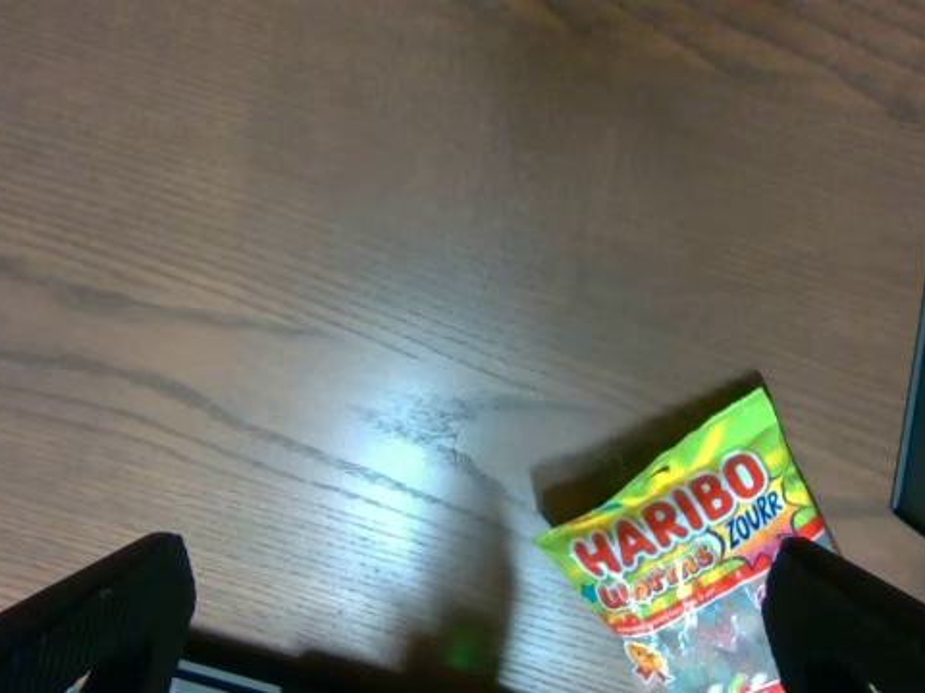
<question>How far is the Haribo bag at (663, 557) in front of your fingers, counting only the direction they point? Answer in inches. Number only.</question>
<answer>6.8</answer>
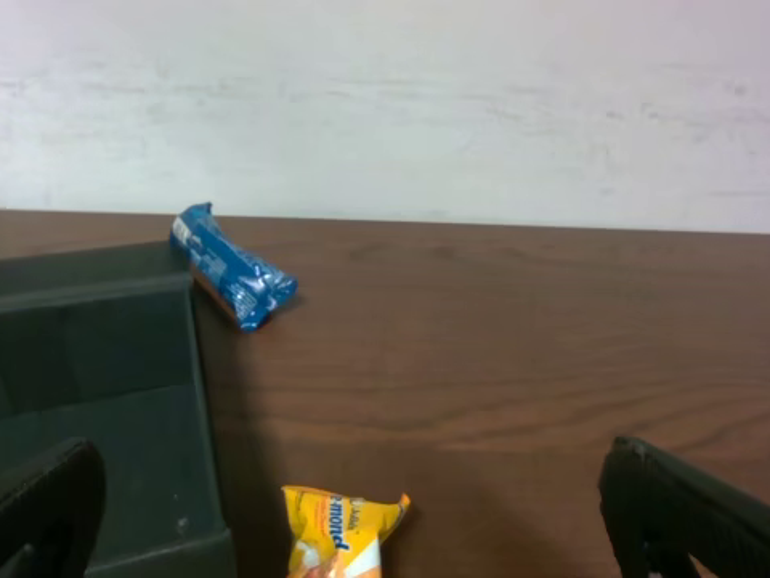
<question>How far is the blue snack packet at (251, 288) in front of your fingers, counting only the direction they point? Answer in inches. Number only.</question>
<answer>12.2</answer>
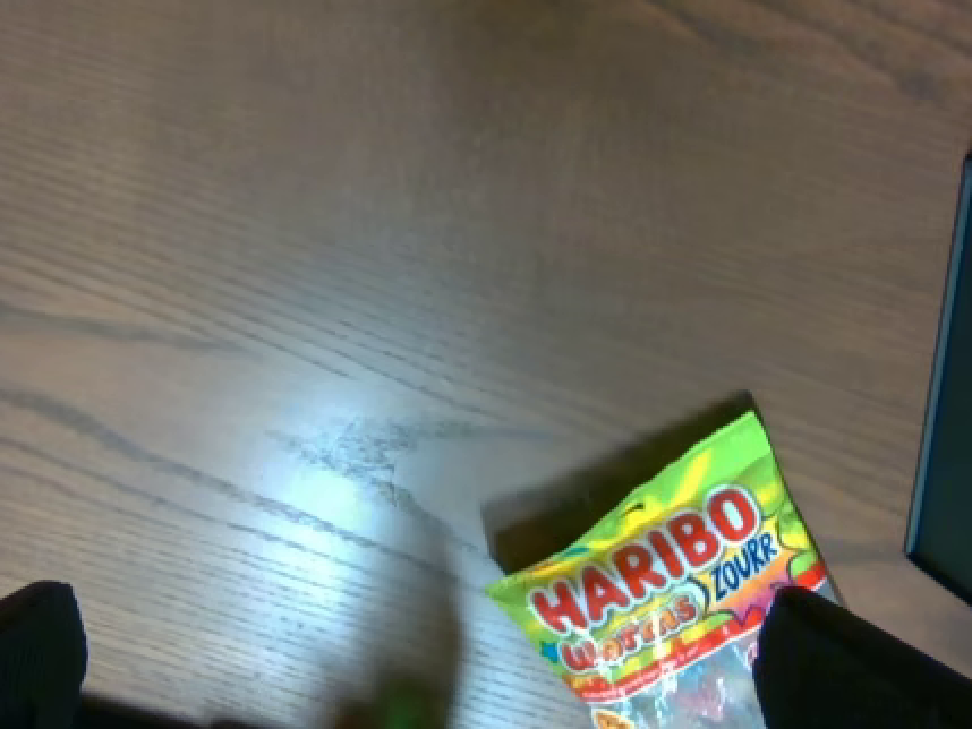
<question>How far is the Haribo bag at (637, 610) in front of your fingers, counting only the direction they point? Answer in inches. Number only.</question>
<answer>6.8</answer>
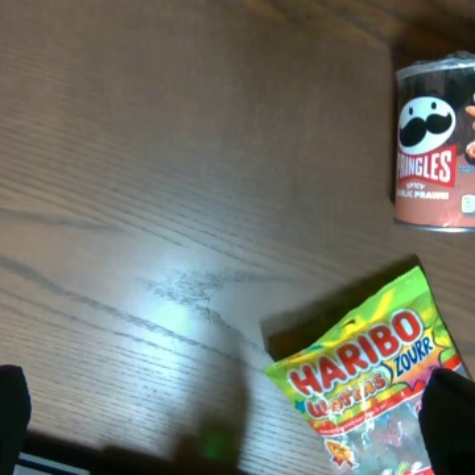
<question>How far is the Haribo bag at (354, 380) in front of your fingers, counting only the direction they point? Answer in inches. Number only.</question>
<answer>6.8</answer>
